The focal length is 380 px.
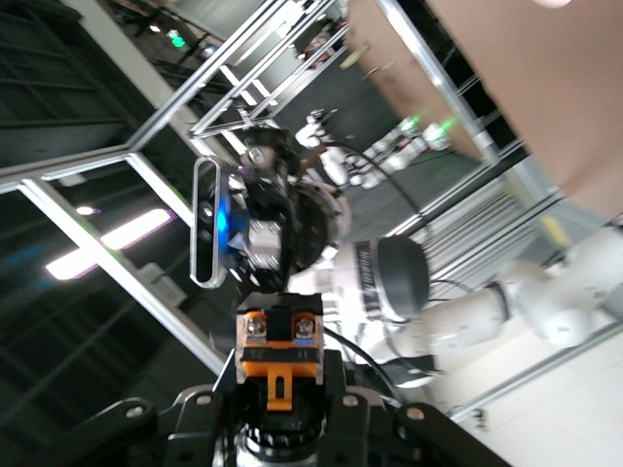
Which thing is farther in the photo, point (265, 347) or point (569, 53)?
point (569, 53)

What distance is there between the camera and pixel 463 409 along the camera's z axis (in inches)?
69.46

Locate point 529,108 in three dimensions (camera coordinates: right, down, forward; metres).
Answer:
(0.633, -0.372, 1.098)

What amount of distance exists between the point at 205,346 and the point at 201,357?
0.107 ft

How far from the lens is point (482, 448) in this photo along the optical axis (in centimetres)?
9.5

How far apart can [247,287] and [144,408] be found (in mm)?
162

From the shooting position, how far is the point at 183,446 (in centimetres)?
9.0

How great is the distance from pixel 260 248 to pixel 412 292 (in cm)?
23.8

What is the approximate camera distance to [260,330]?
0.126m

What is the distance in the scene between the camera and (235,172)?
0.867 ft

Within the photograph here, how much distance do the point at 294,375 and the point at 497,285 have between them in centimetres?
86.3

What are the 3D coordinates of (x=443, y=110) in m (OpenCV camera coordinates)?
(0.723, -0.697, 2.095)

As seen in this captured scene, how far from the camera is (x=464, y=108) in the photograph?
182.6 cm

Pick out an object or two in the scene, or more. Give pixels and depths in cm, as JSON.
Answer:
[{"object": "switch", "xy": [281, 347], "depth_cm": 12.3}]

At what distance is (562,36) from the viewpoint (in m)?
0.750

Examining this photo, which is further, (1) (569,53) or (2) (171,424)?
(1) (569,53)

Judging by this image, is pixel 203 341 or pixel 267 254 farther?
pixel 203 341

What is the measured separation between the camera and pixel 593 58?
2.334ft
